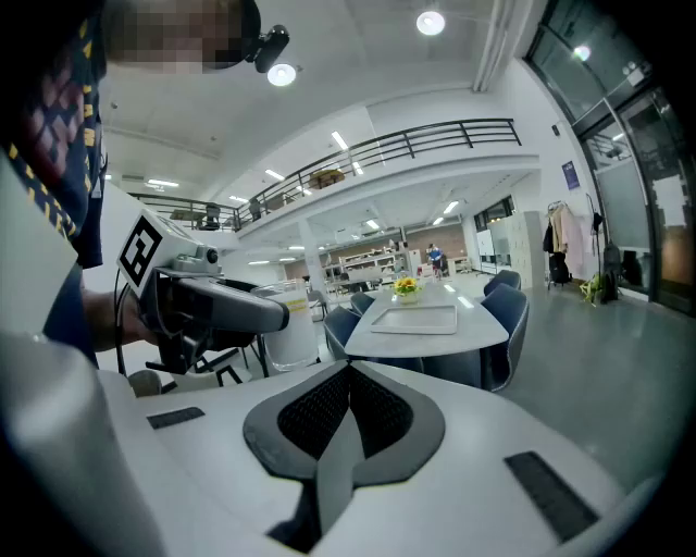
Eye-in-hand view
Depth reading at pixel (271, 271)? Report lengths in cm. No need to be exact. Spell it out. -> Six hundred twenty-five centimetres.
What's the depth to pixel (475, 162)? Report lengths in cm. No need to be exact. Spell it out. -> Two hundred twenty-six centimetres.
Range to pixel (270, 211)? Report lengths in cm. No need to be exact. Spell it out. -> Four hundred fifteen centimetres.
